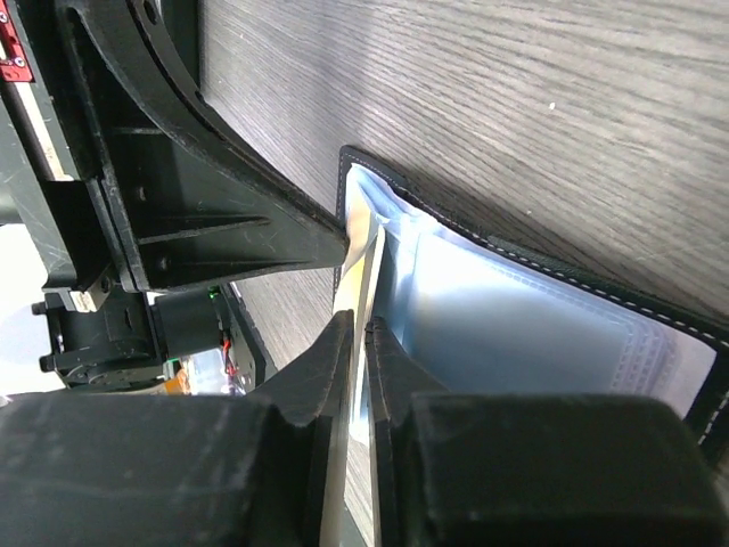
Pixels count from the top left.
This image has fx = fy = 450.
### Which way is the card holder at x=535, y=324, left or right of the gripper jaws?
right

